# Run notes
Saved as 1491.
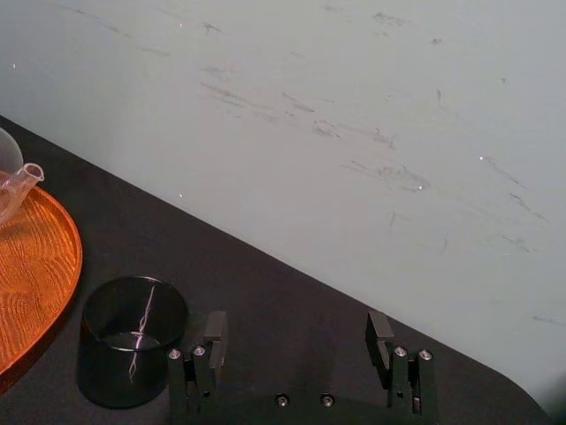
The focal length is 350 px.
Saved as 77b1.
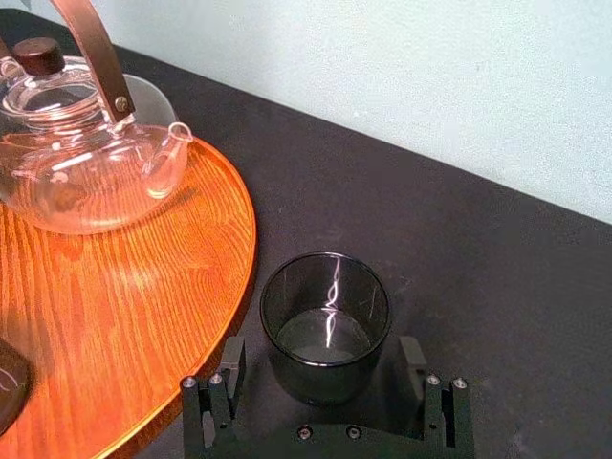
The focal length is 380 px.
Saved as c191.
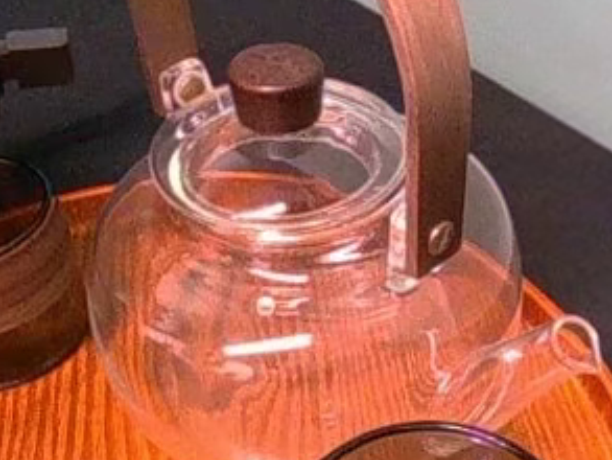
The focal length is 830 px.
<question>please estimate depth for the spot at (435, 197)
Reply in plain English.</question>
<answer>It's 20.3 cm away.</answer>
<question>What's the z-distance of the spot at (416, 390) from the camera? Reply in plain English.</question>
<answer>The depth is 22.9 cm.</answer>
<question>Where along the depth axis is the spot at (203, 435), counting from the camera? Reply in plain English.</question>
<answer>Roughly 24.5 cm from the viewpoint.</answer>
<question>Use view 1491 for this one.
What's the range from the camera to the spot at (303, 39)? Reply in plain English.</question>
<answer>Its depth is about 34.1 cm.</answer>
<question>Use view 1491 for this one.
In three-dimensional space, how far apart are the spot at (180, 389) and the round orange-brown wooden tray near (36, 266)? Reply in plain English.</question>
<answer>~23.1 cm</answer>
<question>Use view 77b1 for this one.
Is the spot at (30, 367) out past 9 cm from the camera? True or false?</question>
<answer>true</answer>
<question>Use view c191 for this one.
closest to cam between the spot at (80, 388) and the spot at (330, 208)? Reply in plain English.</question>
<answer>Should be the spot at (330, 208).</answer>
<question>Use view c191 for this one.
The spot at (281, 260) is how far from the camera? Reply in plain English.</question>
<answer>Somewhere near 22.8 cm.</answer>
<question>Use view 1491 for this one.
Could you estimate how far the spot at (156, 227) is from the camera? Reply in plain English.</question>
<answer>About 40.9 cm from the camera.</answer>
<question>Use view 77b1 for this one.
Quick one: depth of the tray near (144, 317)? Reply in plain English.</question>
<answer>Approximately 24.5 cm.</answer>
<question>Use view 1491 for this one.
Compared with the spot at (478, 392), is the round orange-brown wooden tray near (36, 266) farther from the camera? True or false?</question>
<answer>false</answer>
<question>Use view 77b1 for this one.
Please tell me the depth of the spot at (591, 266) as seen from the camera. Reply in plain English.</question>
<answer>Roughly 27.2 cm.</answer>
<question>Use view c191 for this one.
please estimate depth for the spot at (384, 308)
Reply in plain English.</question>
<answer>22.5 cm, roughly.</answer>
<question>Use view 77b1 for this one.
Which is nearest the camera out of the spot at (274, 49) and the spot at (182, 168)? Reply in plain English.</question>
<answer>Should be the spot at (182, 168).</answer>
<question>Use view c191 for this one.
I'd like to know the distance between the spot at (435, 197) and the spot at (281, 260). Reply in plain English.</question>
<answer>roughly 4.9 cm</answer>
